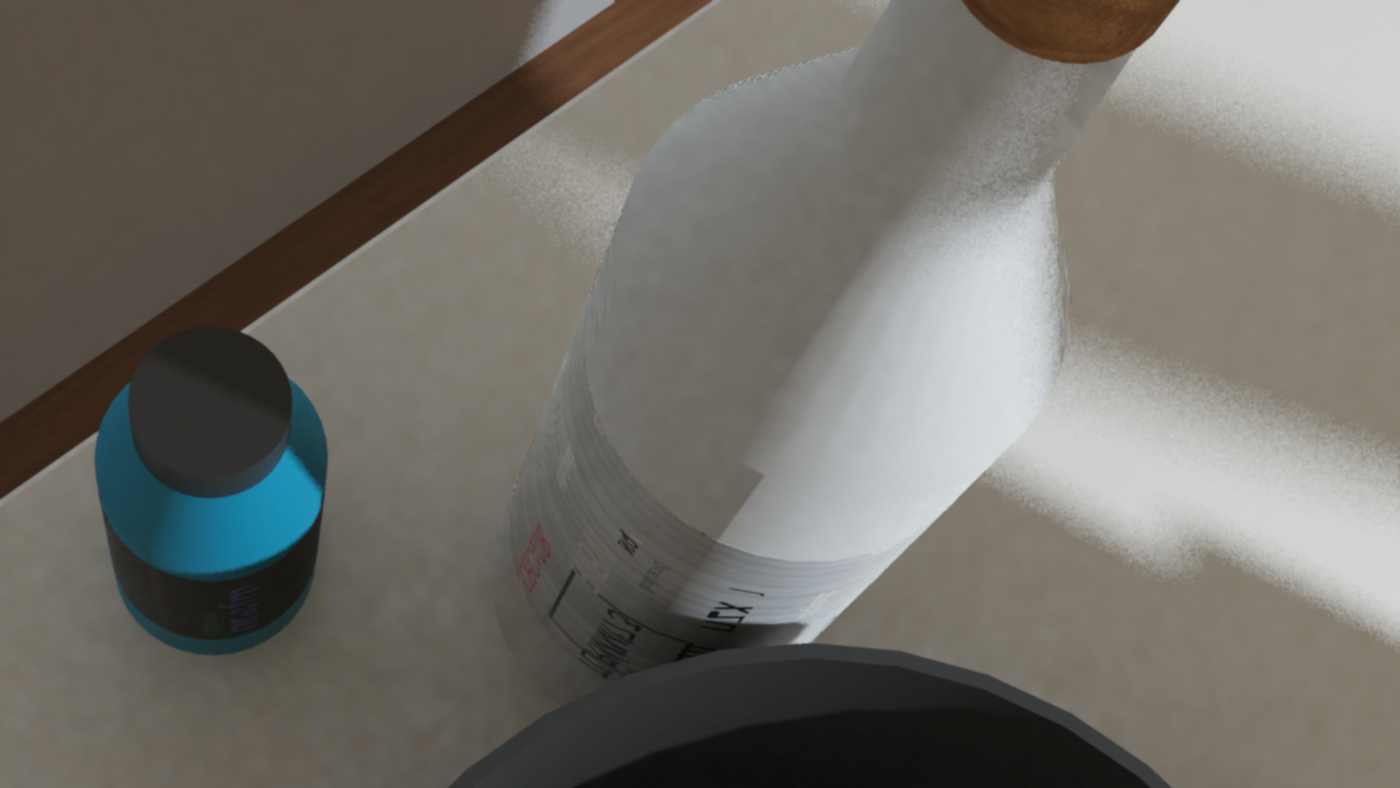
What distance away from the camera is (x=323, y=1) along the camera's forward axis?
1.054 metres

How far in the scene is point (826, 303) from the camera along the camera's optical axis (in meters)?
0.311

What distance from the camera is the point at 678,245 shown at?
32.9cm

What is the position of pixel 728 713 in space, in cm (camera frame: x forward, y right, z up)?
(43.7, 0.6, -6.5)

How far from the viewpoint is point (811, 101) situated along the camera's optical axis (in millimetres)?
308

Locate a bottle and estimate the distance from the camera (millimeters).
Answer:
[212,492], 407 millimeters

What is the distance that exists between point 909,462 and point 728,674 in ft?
0.286

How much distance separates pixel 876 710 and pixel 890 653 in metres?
0.031

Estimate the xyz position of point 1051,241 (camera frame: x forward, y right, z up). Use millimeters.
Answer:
(320, 52, 23)

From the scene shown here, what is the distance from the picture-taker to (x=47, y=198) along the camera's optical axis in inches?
39.81

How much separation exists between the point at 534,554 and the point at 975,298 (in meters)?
0.167

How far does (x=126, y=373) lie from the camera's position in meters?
1.221

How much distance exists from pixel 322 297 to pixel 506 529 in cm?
8.6

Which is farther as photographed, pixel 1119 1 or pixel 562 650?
pixel 562 650

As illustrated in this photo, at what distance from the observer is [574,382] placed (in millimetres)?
386

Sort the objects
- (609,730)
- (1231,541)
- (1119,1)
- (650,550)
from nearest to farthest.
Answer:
(1119,1) < (650,550) < (609,730) < (1231,541)

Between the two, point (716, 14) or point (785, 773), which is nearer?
point (785, 773)

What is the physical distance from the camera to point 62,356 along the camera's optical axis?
118.4cm
